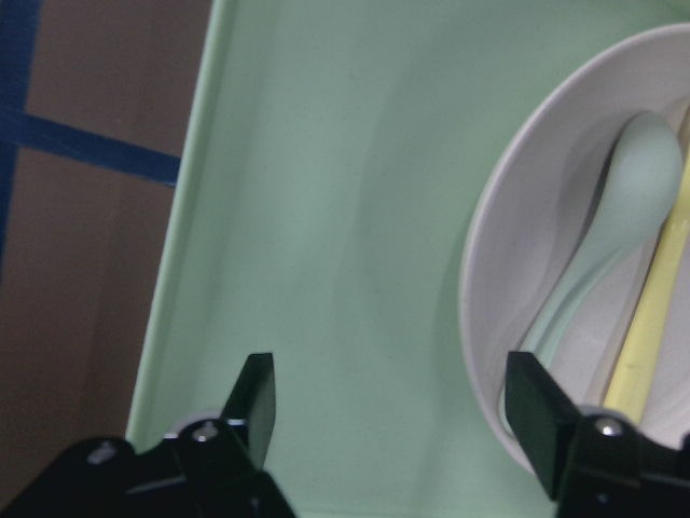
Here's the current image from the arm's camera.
- end-effector offset to the mint-green rectangular tray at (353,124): 0.01 m to the left / 0.08 m up / 0.04 m forward.
- fingertip plane to the plate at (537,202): 0.06 m.
- TCP correction for the plate: 0.06 m to the right / 0.05 m up.
